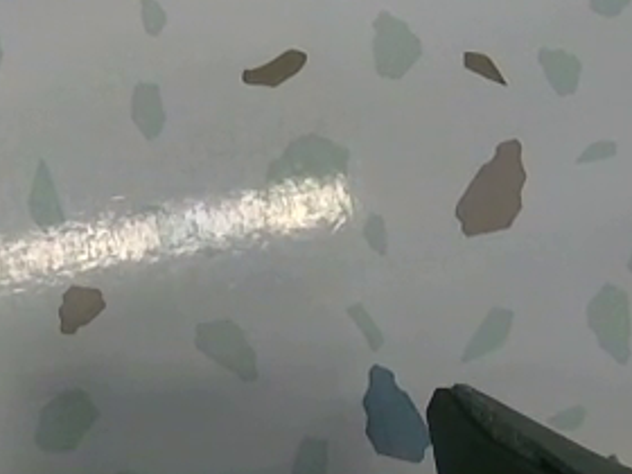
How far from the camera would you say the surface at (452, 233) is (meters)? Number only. 0.196
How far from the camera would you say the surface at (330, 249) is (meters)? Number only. 0.191
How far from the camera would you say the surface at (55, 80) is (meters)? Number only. 0.182
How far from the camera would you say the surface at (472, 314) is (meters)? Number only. 0.195
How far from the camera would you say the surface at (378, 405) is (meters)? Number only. 0.189
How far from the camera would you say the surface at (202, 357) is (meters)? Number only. 0.183
